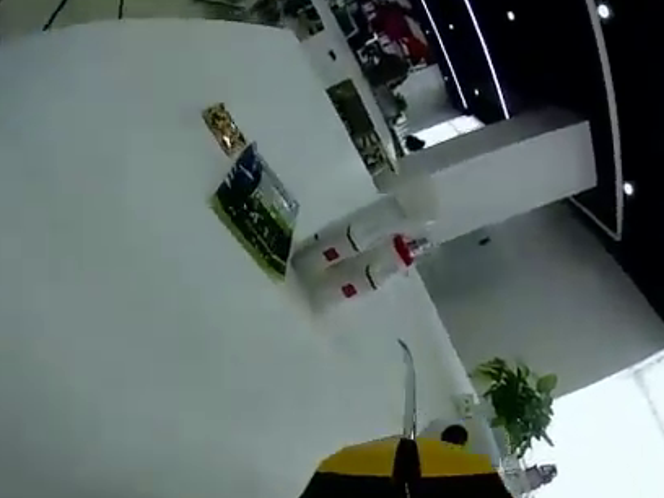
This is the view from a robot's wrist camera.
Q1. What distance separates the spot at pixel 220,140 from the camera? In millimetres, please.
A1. 361 millimetres

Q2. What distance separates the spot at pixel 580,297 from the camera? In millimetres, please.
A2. 2519 millimetres

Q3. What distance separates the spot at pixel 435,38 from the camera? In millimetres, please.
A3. 4751 millimetres

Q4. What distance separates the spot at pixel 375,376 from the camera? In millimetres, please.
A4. 505 millimetres

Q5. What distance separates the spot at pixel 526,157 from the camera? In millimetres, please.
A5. 2534 millimetres

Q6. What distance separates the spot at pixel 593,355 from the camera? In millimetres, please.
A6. 2082 millimetres

